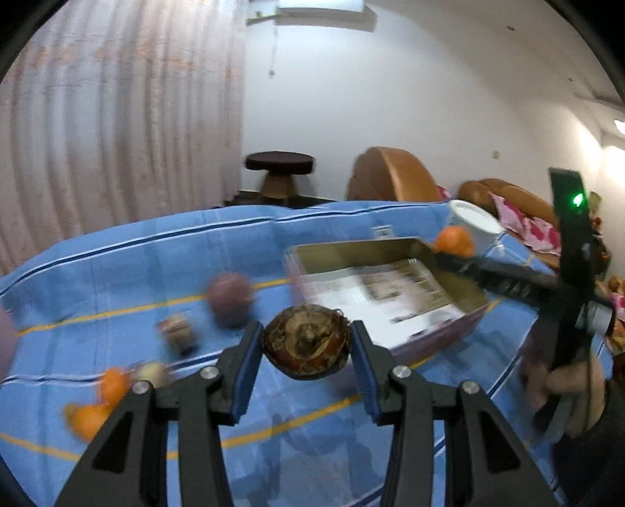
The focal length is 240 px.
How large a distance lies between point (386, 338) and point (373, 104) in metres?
2.44

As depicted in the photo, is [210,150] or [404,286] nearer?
[404,286]

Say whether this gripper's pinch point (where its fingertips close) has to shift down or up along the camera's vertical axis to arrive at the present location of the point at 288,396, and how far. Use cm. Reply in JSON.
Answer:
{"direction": "down", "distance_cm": 6.7}

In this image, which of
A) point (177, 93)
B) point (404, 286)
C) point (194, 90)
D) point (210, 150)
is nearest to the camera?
point (404, 286)

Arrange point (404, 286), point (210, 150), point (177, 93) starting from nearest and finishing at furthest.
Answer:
point (404, 286) → point (177, 93) → point (210, 150)

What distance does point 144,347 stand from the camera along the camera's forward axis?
7.15 inches

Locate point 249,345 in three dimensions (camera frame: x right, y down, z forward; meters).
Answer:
(-0.024, 0.033, 0.095)

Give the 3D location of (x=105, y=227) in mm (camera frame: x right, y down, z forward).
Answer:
(-945, -186, 825)

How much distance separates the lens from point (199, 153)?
5.129ft

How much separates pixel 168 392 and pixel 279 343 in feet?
0.18

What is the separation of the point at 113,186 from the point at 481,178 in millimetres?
3387

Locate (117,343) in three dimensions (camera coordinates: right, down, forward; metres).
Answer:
(-0.188, 0.077, 0.175)

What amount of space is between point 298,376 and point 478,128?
305.8 cm

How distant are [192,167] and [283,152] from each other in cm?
91.9

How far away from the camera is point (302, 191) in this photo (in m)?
2.49

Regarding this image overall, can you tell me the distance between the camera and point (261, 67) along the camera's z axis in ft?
5.62

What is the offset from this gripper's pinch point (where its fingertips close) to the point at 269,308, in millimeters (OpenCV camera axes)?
(-38, 9, 117)

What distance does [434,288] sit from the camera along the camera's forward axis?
0.30 metres

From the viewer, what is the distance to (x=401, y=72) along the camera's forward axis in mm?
1634

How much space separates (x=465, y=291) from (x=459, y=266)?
112 mm

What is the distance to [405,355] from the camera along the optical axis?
0.565ft

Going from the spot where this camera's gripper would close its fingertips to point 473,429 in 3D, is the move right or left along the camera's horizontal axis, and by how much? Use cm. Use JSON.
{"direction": "right", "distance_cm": 4.9}

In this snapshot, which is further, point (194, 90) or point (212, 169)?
point (212, 169)

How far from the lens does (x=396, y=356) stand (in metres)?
0.17

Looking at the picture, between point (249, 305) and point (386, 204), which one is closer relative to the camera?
point (249, 305)

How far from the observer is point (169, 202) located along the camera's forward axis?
1.30m

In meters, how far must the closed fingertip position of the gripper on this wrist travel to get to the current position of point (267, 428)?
0.09
